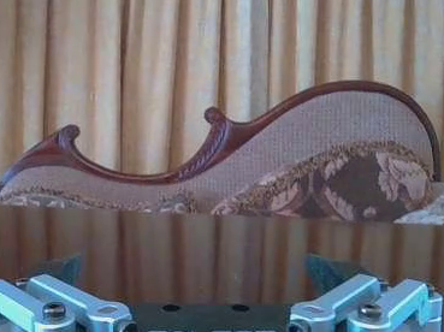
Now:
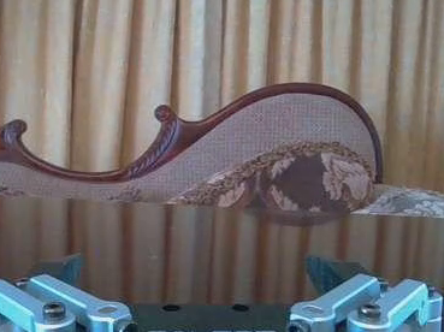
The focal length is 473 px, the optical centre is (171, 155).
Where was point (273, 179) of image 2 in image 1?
[327, 180]
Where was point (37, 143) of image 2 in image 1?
[90, 147]
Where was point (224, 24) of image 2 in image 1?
[270, 22]
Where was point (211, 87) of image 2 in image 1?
[259, 87]
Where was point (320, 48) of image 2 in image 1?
[371, 43]
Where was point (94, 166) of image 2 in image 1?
[145, 169]
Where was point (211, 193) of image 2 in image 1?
[263, 194]
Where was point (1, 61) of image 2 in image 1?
[53, 68]
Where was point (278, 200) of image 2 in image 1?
[332, 201]
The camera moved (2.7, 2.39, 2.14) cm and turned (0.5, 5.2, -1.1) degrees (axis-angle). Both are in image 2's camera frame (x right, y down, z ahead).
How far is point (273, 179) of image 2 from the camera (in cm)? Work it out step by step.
Match in image 1: (327, 180)
Lens distortion: small
Without the rotation = (327, 180) rotated by (-0.5, -5.2, 1.1) degrees = (280, 186)
Disparity in x = 280 - 273 = 7 px, too small to triangulate
Depth: about 148.3 cm
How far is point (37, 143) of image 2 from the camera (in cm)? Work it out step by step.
Match in image 1: (90, 147)
Lens distortion: small
Without the rotation = (90, 147) rotated by (-0.5, -5.2, 1.1) degrees = (45, 149)
Disparity in x = 45 - 37 = 8 px, too small to triangulate
Depth: about 233.3 cm
